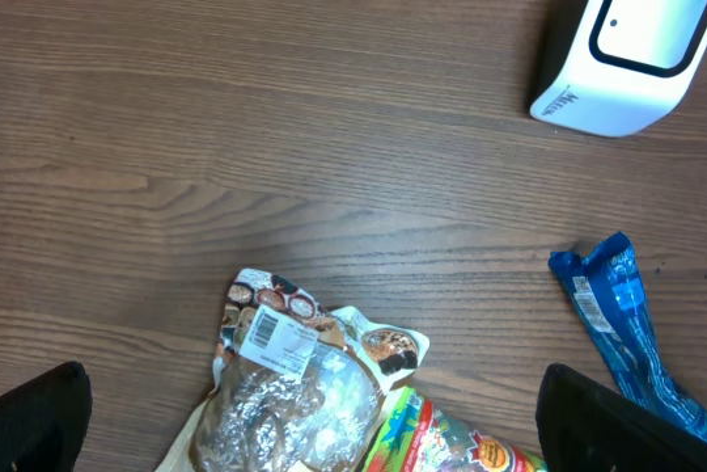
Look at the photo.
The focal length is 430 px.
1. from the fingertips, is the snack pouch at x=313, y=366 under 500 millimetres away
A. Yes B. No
A
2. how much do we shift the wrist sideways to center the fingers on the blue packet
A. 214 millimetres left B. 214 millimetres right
B
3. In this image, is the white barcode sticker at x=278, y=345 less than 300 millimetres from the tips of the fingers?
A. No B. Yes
B
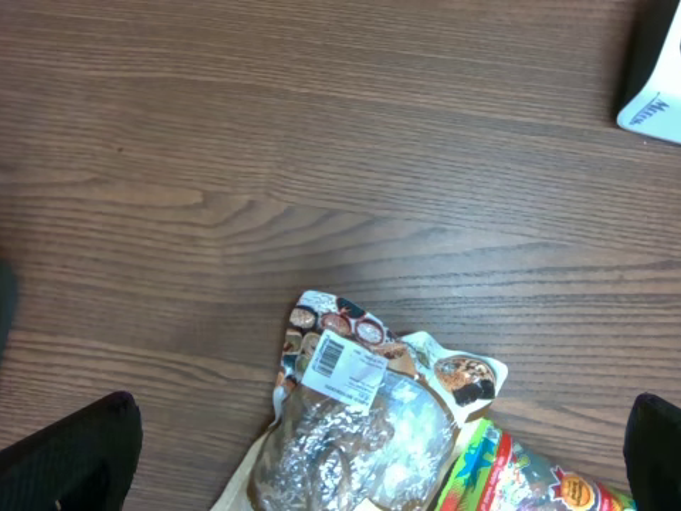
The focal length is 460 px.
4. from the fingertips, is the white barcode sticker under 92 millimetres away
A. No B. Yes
A
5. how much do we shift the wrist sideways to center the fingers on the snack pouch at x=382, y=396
3 millimetres right
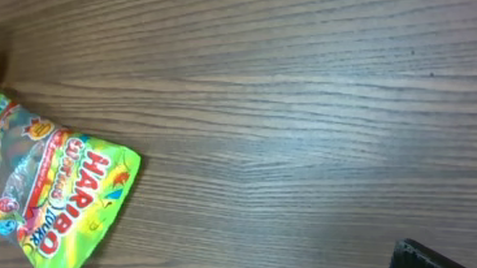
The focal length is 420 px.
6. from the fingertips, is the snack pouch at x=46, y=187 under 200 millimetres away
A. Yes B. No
B
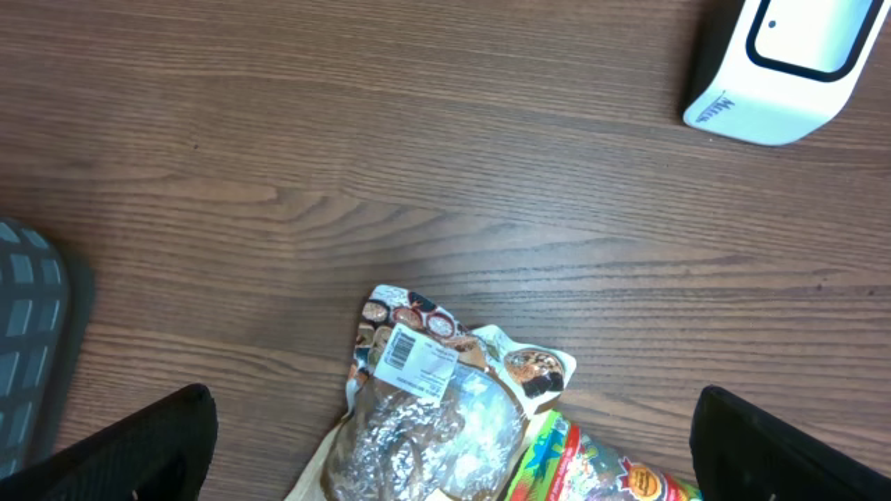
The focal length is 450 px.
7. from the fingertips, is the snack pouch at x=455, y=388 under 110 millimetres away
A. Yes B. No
B
